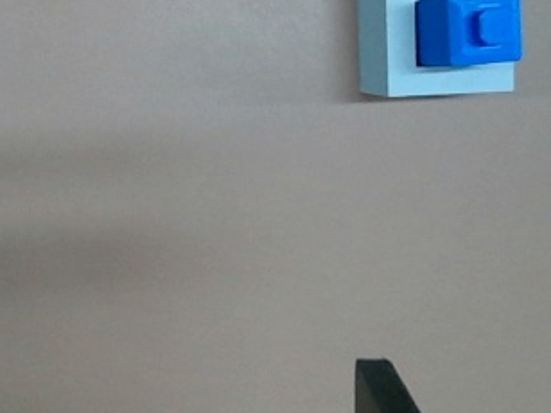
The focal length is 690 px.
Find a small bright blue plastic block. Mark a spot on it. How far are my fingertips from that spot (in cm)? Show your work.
Where the fingertips would meet: at (156, 357), depth ≈ 15.5 cm
Small bright blue plastic block: at (472, 27), depth ≈ 42.6 cm
Forward = object depth - fingertip depth = 42.6 - 15.5 = 27.1 cm
Right of the fingertips ≈ 17.8 cm
Down from the fingertips ≈ -11.0 cm
Distance = sqrt(forward^2 + right^2 + down^2) = sqrt(27.1^2 + 17.8^2 + (-11.0)^2) = 34.2 cm
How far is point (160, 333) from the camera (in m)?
0.574
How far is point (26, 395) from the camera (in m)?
0.573
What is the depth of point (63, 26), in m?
0.557
